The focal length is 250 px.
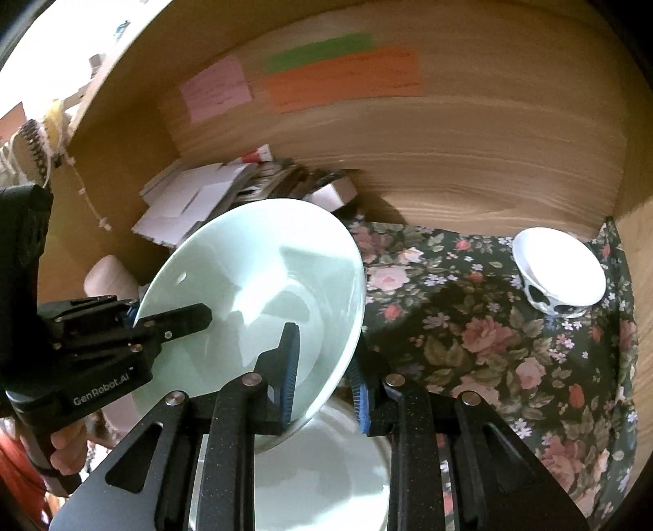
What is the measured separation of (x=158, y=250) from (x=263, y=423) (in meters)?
0.461

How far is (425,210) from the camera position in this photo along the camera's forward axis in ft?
1.117

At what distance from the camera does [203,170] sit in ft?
1.167

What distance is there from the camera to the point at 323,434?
0.184 m

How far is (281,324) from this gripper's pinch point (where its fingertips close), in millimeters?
38

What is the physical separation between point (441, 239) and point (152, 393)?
372 millimetres

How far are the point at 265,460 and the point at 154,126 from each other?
0.566 metres

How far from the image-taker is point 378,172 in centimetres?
33.0

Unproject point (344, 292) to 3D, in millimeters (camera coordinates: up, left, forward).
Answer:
(-11, -12, 121)

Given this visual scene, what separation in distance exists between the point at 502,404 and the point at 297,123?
418 millimetres

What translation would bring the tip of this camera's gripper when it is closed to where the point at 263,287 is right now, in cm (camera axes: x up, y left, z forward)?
(2.5, 4.0, 4.1)

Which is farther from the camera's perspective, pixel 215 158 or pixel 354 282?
pixel 215 158

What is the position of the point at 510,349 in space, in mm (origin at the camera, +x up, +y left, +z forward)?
(-81, -196, 196)

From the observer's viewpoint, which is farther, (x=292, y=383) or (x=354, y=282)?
(x=354, y=282)

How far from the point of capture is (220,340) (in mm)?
160

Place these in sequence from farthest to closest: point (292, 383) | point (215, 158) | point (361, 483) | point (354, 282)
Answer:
point (215, 158) > point (361, 483) > point (354, 282) > point (292, 383)

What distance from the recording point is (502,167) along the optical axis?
0.790ft

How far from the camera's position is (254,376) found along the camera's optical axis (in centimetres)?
7.8

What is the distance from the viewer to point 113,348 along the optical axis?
8.9 centimetres

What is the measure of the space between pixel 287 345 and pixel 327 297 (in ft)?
0.158

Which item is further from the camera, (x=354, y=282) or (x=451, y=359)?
(x=451, y=359)

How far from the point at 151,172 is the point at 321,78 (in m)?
0.354

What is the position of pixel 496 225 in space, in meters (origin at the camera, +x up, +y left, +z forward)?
(0.066, -0.256, 0.298)

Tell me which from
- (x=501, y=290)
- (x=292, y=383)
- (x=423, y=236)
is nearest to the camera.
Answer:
(x=292, y=383)

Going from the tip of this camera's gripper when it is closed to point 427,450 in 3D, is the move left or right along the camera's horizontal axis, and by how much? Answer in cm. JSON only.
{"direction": "right", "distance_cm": 2.6}

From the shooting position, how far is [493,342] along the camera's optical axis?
20.9cm

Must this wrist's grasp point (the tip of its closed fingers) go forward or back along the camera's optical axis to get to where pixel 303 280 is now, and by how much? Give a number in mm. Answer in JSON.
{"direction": "forward", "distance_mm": 29}
